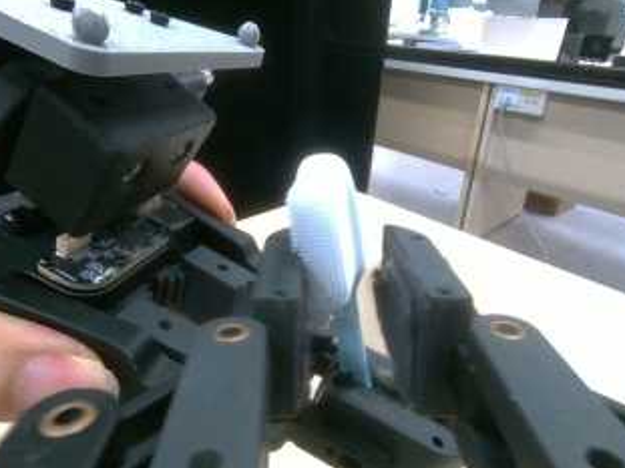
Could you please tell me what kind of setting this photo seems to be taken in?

It appears to be an indoor office or lab with desks.

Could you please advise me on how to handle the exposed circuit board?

Hold it by its edges and avoid touching the components.

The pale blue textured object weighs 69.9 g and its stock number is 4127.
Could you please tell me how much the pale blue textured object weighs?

The pale blue textured object weighs 69.9 g.

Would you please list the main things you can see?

Black gripper, pale blue textured object, circuit board, fingers, desks, power outlet, cable

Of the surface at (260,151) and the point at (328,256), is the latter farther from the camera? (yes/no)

No

